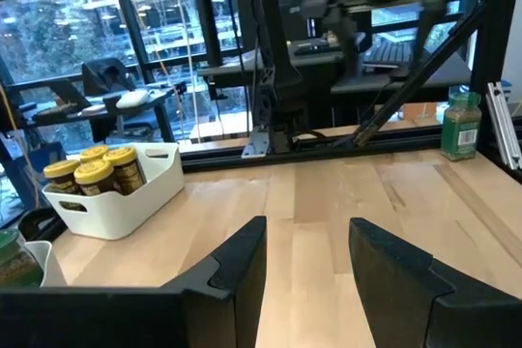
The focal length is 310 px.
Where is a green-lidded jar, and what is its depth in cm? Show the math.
Pixel: (463, 114)
Edges: (456, 159), (466, 92)
Apparent size = √((466 - 456)² + (159 - 92)²) = 68 px
Physical size ≈ 11.0 cm
Distance = focal length · physical size / apparent size = 310 · 11.0 / 68 = 50.1 cm
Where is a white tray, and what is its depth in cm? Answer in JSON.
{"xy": [117, 213], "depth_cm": 45.4}
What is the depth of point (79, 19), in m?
3.055
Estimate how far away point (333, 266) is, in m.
0.355
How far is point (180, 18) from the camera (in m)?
3.141
